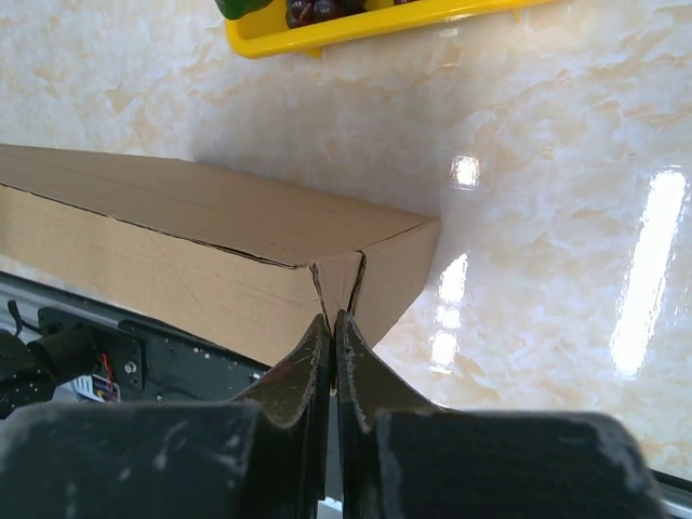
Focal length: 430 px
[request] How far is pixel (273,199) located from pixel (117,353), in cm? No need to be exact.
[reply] Roughly 36 centimetres.
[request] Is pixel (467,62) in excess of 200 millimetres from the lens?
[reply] Yep.
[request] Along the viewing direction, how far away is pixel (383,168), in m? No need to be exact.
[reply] Roughly 0.34 metres.
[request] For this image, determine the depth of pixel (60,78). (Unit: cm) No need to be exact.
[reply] Roughly 48 centimetres.
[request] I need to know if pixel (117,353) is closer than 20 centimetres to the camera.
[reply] Nope.
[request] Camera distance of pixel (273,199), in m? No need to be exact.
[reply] Roughly 0.30 metres.
